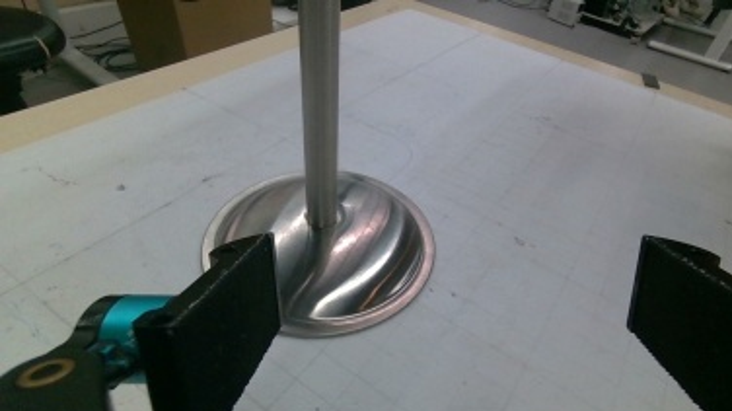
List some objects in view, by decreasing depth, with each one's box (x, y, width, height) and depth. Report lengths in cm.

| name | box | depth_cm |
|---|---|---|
| cardboard box | [117, 0, 156, 70] | 148.0 |
| metal paper towel holder | [202, 0, 232, 337] | 27.2 |

